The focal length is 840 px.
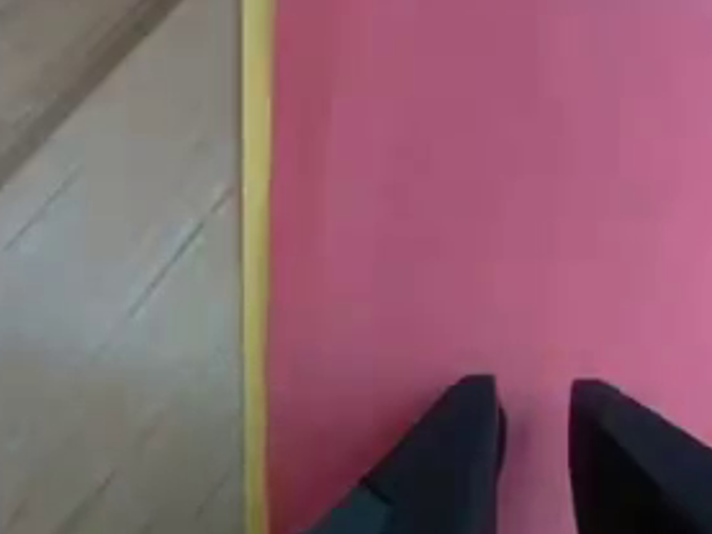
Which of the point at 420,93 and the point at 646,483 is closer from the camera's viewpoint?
the point at 646,483

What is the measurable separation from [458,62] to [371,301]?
3.6cm

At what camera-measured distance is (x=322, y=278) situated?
0.104 m

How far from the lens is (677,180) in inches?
4.74

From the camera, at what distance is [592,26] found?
122 mm

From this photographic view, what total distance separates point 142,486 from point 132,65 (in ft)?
0.155

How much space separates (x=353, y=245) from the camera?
106 millimetres

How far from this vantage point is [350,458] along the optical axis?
0.101 metres

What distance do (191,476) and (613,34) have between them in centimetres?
8.6

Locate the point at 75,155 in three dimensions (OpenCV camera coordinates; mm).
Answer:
(-30, -12, 96)

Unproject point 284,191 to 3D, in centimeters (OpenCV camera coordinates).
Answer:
(-0.8, -0.9, 10.4)

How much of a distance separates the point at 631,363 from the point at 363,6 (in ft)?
0.200

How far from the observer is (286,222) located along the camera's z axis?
0.104 meters

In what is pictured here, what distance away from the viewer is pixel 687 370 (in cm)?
11.4

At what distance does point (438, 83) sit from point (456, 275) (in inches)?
1.05

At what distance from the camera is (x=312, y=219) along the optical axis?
0.105 meters

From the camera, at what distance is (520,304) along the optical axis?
0.111 meters

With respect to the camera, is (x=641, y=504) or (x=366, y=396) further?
(x=366, y=396)

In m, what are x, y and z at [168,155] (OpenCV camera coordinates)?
(-0.021, -0.013, 0.099)
